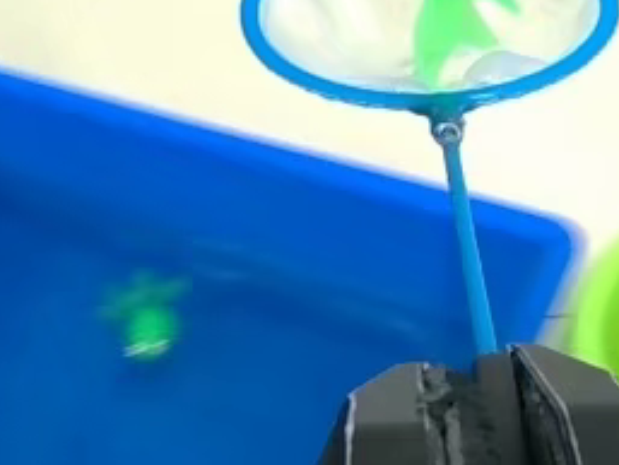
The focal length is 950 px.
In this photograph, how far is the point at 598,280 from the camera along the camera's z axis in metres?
0.249

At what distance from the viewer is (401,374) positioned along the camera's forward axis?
0.263 ft

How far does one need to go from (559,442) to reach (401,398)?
14 mm

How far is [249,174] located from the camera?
346mm

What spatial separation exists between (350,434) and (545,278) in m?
0.213

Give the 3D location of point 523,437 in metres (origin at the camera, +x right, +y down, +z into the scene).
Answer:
(0.018, 0.017, 0.075)

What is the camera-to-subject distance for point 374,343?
0.325 m

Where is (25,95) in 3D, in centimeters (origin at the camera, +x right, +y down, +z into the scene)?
(-10.9, -5.2, 38.9)

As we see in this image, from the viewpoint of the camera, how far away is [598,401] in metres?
0.071

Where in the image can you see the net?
(335, 13)

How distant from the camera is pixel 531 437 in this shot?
0.074 meters

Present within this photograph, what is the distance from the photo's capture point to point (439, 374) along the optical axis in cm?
8.1

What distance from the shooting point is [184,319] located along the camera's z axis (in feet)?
1.155
